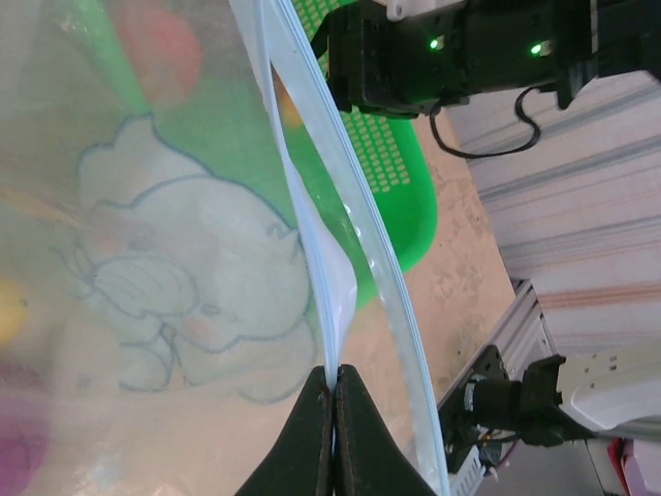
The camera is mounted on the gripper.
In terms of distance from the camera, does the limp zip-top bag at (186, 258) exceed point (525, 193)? no
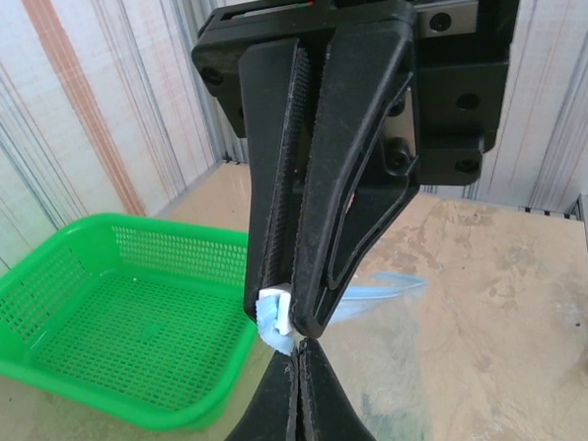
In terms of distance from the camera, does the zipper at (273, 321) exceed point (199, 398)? no
